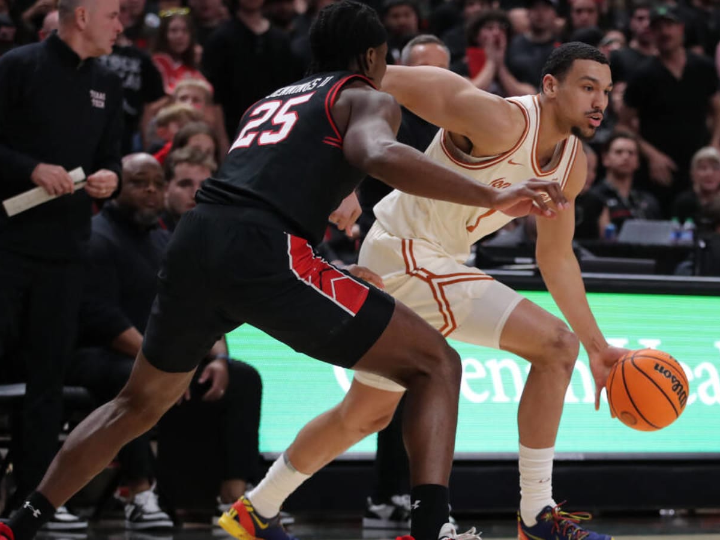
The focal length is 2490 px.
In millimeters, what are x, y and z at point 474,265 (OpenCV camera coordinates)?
(733, -29, 15975)

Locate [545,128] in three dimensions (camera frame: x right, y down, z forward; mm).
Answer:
(797, -611, 10724)

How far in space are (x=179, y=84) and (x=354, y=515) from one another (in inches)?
240

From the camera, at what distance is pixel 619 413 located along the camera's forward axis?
34.5 feet

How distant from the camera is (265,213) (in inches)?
337

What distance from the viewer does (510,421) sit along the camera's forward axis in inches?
571

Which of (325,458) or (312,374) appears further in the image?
(312,374)

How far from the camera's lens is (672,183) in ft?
79.2

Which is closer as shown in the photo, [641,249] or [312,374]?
[312,374]

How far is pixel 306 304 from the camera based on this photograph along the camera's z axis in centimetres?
851

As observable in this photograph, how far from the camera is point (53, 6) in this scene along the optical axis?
17550 millimetres

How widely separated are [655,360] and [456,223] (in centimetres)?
106

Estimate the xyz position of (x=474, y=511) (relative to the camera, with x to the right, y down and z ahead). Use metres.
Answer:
(0.65, 1.38, 14.27)

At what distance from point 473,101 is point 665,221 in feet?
35.5

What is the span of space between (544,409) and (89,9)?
12.7 feet

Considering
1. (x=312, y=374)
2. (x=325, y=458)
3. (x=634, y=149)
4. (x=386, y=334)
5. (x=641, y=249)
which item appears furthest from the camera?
(x=634, y=149)

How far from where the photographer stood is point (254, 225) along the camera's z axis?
8.53 metres

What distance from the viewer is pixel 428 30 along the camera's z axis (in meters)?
27.1

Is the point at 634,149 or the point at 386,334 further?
the point at 634,149

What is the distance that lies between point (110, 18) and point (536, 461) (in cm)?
394

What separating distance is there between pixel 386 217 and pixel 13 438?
3.36 m

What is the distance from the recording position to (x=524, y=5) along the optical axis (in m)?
27.2

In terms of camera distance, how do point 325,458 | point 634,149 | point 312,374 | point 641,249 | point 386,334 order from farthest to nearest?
point 634,149, point 641,249, point 312,374, point 325,458, point 386,334
